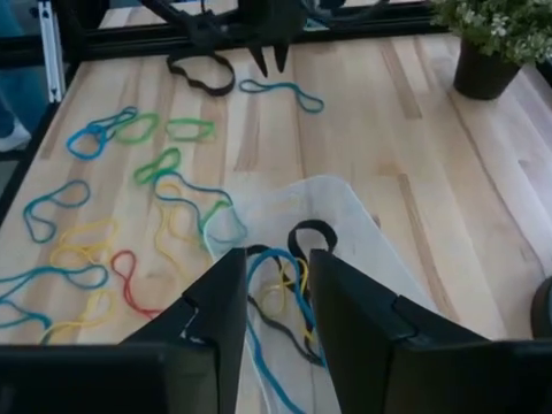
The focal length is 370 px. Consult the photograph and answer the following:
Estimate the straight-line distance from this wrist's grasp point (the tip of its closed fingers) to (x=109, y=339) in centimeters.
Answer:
30.9

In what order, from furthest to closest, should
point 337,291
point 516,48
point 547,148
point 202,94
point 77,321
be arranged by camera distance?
point 202,94
point 547,148
point 516,48
point 77,321
point 337,291

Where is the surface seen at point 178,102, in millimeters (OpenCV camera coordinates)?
(-147, -157, 554)

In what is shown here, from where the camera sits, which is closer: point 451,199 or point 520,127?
point 451,199

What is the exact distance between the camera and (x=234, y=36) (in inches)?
17.06

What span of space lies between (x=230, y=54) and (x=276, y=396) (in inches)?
20.69

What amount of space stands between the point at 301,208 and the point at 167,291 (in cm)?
17.2

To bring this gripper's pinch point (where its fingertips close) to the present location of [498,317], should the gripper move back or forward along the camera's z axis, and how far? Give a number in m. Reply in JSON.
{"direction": "forward", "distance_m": 0.242}

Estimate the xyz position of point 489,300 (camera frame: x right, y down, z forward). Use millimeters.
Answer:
(198, 87, 363)

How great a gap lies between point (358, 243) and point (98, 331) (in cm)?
27.7

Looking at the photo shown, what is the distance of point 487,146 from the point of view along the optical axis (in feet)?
1.564

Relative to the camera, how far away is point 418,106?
526 mm

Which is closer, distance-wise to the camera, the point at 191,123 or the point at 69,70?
the point at 191,123

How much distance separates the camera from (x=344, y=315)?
82 millimetres

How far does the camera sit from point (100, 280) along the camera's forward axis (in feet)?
1.268

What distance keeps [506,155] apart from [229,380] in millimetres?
496

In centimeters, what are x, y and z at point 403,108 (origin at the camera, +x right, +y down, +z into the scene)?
(17.3, -13.5, 52.4)

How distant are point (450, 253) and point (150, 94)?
1.541ft

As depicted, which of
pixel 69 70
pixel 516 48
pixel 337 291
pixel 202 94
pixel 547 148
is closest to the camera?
pixel 337 291

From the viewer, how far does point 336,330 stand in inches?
3.40

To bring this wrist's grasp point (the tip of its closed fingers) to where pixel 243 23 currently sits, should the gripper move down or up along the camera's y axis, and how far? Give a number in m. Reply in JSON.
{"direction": "up", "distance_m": 0.230}

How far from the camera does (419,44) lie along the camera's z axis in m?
0.615

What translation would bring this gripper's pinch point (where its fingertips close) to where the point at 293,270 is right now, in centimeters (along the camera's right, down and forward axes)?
(1.4, 4.6, 26.6)

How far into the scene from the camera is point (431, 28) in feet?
2.057

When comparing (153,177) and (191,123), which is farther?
(191,123)

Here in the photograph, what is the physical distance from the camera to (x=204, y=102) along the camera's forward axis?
552 mm

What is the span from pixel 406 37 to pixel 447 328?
2.177 feet
